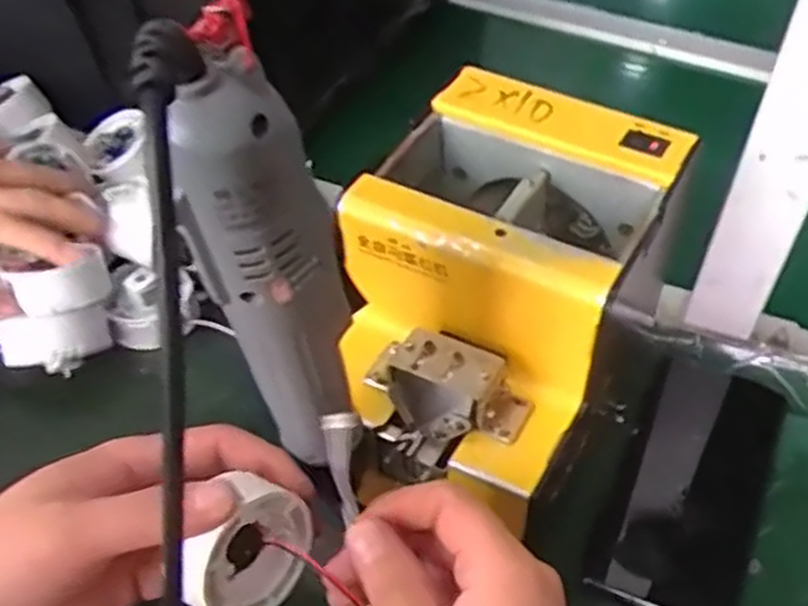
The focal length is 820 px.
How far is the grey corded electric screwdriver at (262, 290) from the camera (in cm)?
25.1
